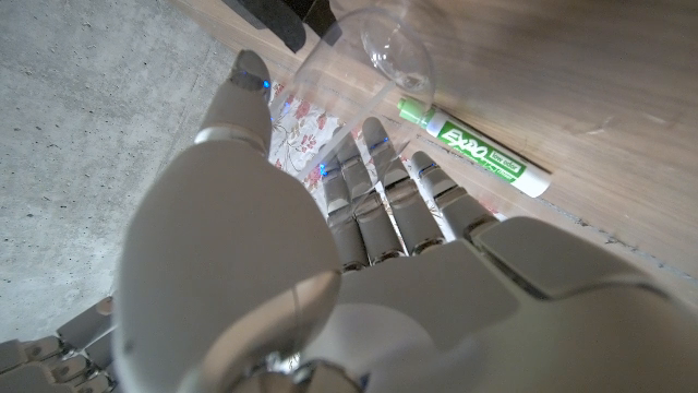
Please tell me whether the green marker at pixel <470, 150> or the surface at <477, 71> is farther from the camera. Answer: The green marker at pixel <470, 150>
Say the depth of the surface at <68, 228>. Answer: 67.5cm
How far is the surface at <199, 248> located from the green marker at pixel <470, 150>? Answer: 18.9cm
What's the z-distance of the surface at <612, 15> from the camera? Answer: 6.4cm
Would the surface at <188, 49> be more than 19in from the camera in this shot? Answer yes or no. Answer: Yes
